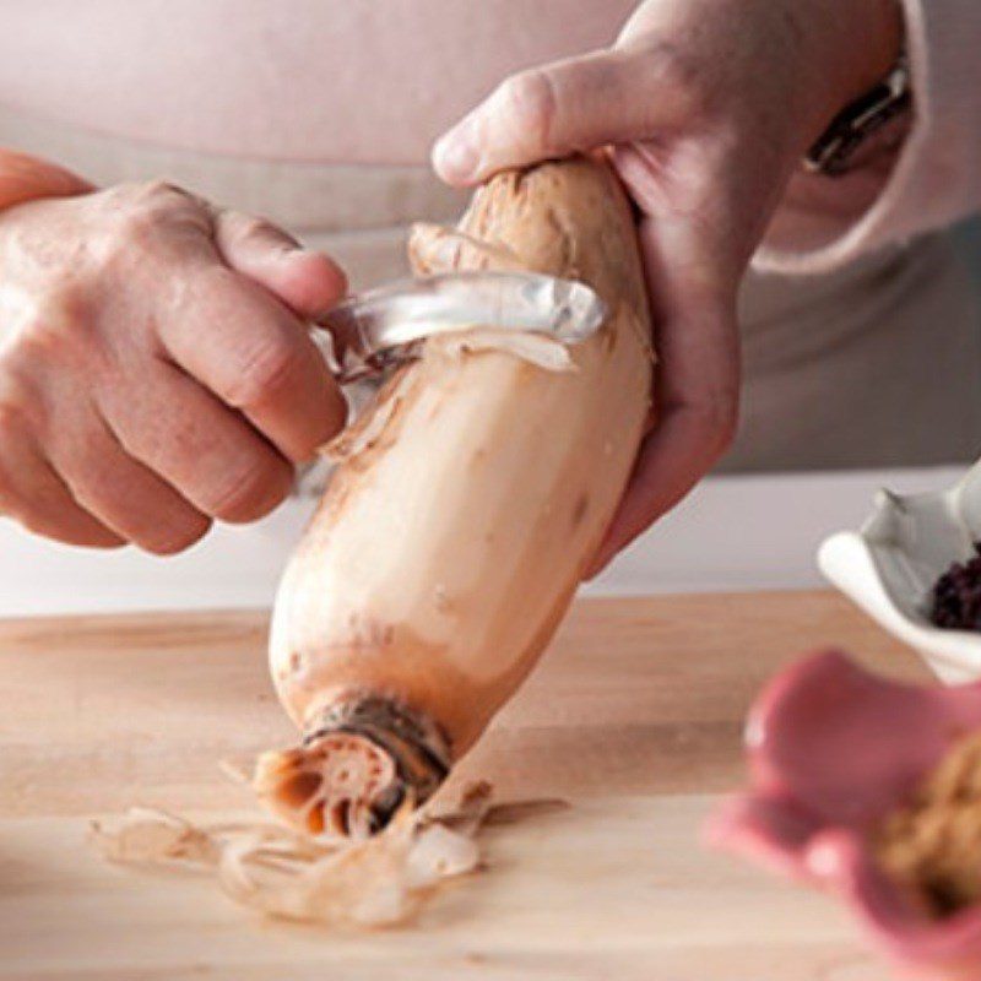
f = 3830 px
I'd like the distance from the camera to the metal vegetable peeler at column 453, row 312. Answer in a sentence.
The metal vegetable peeler at column 453, row 312 sits 992 mm from the camera.
